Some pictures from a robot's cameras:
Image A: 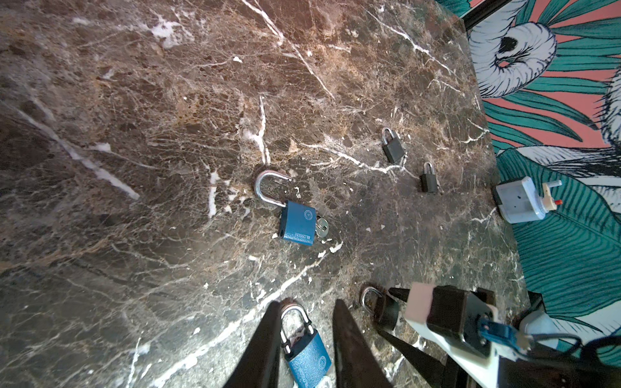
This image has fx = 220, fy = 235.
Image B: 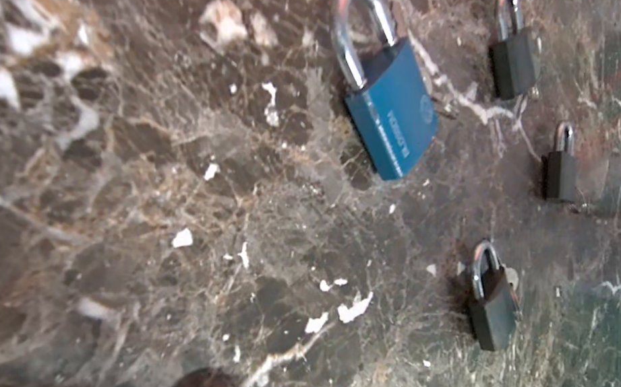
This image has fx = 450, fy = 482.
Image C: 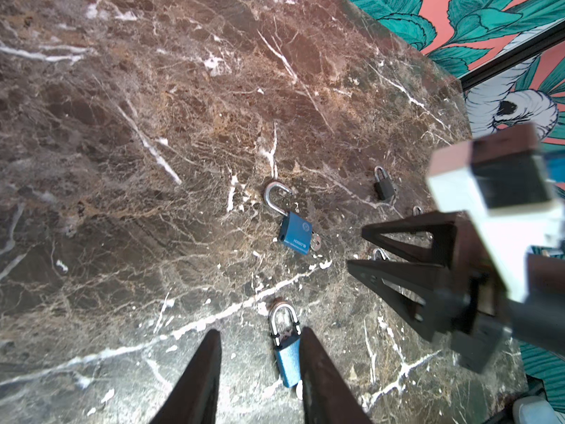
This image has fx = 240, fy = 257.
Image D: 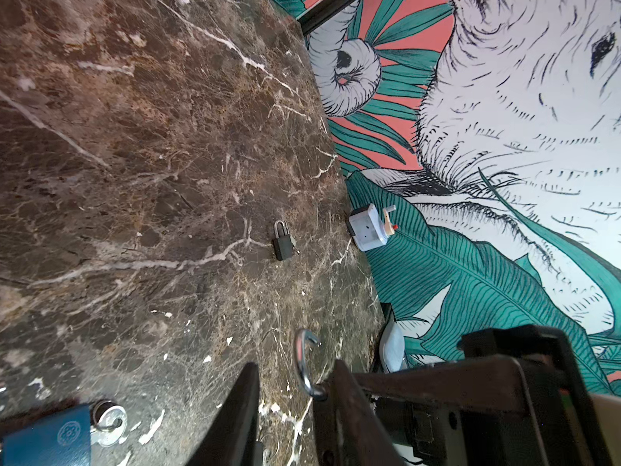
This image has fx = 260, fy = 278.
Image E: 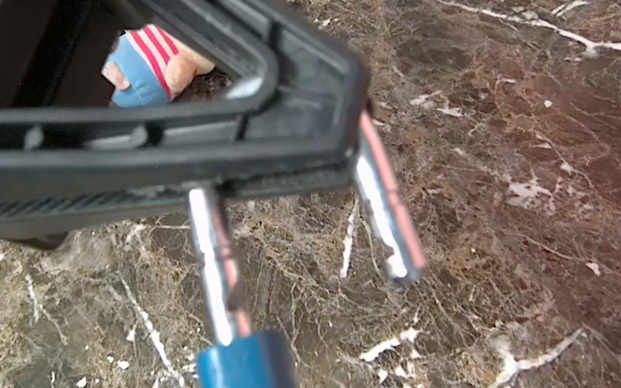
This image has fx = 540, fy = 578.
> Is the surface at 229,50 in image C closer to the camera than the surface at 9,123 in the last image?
no
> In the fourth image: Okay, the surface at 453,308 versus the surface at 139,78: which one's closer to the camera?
surface at 139,78
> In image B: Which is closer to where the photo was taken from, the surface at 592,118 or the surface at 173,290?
surface at 173,290
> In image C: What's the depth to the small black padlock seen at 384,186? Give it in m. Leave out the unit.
0.395
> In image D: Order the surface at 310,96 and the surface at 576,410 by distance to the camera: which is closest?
surface at 576,410
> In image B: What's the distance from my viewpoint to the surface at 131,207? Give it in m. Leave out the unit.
0.108
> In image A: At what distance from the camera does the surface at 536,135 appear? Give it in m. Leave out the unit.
0.542
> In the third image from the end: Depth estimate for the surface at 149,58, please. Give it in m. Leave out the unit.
0.222
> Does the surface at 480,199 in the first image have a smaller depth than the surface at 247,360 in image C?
no
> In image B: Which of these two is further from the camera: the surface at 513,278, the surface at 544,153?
surface at 544,153
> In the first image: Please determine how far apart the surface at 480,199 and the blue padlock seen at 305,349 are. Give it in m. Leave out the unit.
0.477
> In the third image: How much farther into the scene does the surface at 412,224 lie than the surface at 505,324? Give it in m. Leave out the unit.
0.070
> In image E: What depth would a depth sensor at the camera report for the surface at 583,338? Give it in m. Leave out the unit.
0.341
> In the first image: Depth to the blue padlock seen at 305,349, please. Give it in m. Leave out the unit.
0.202
